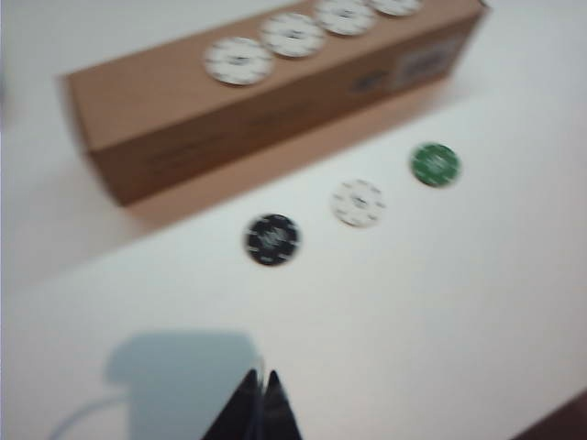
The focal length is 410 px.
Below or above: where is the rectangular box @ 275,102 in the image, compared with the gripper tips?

Above

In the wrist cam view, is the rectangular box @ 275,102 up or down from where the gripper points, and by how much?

1.4 cm up

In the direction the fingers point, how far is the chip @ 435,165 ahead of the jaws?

24.4 cm

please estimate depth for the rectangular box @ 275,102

27.6 cm

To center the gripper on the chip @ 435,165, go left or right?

Right

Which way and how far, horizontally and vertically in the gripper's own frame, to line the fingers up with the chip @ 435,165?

11.2 cm right, 4.1 cm down

